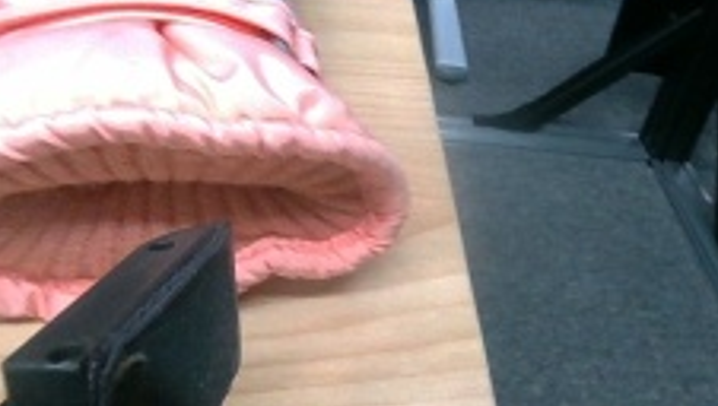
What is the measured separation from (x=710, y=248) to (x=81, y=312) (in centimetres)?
123.3

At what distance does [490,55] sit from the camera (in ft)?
5.192

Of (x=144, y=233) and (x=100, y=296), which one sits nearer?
(x=100, y=296)

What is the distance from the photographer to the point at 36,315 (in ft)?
0.484

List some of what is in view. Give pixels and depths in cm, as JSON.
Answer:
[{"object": "pink ski glove", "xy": [122, 128], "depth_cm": 11.8}]

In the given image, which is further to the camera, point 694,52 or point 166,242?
point 694,52

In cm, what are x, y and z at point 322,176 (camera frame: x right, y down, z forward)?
(-0.7, -0.5, 13.7)

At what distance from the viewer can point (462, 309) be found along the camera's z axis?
0.165 metres

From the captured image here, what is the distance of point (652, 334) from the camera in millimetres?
982

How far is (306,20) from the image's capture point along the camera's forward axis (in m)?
0.272

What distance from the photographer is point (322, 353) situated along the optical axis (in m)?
0.152

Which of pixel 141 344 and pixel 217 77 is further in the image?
pixel 217 77

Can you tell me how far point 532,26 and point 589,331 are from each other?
3.244 ft

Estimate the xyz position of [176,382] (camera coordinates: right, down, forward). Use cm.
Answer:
(-1.9, 1.9, 7.6)

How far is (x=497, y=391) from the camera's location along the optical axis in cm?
88.8

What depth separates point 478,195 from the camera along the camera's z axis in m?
1.192

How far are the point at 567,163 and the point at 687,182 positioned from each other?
22.9cm

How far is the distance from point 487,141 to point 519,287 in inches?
15.05
